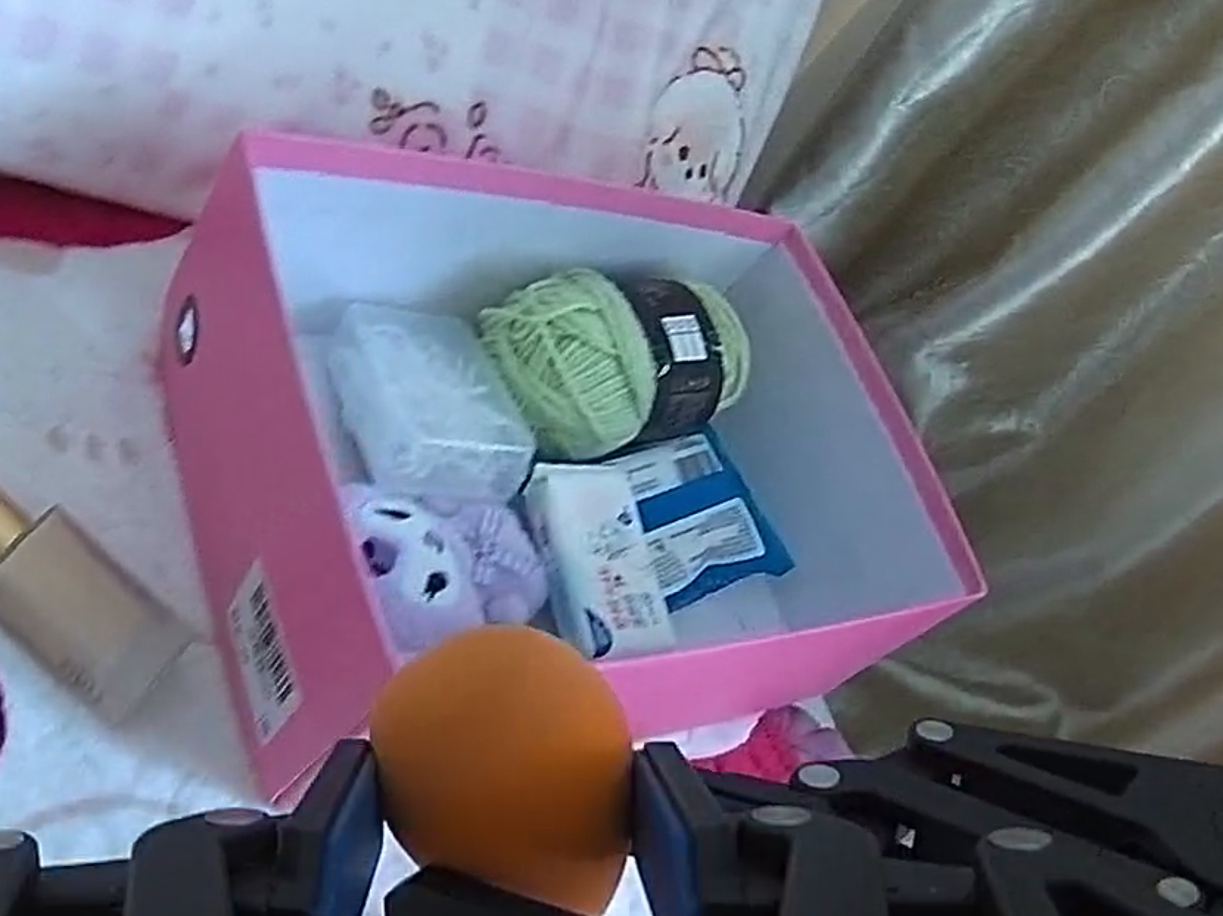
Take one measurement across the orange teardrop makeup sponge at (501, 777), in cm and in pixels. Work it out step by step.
True span ≈ 3.4 cm
Opposite edges: (471, 873), (546, 634)
Span in pixels = sqrt((546 - 471)^2 + (873 - 634)^2) = 250 px
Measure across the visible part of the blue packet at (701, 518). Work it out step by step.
True span ≈ 7.0 cm
Opposite edges: (669, 442), (730, 584)
Span in pixels = sqrt((730 - 669)^2 + (584 - 442)^2) = 155 px
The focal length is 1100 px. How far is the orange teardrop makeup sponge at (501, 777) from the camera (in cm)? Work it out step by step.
Depth = focal length * true span / span in pixels = 1100 * 3.4 / 250 = 15.0 cm
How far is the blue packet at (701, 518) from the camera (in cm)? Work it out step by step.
Depth = focal length * true span / span in pixels = 1100 * 7.0 / 155 = 49.7 cm
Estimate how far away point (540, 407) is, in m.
0.448
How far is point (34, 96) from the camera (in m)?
0.353
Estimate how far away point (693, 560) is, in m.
0.476
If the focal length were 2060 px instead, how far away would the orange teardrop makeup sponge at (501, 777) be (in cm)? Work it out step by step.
Depth = focal length * true span / span in pixels = 2060 * 3.4 / 250 = 28.0 cm
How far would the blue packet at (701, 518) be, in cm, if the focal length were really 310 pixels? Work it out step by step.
Depth = focal length * true span / span in pixels = 310 * 7.0 / 155 = 14.0 cm
